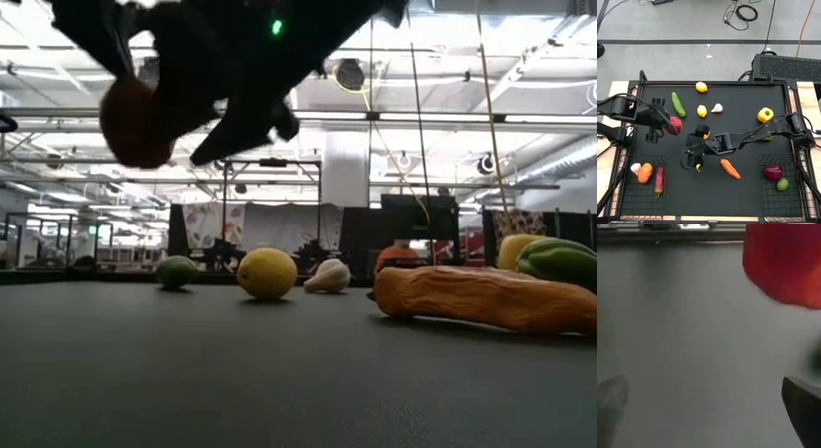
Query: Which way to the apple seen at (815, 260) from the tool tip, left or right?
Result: right
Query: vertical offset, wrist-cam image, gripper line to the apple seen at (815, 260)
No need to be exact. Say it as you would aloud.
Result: two inches up
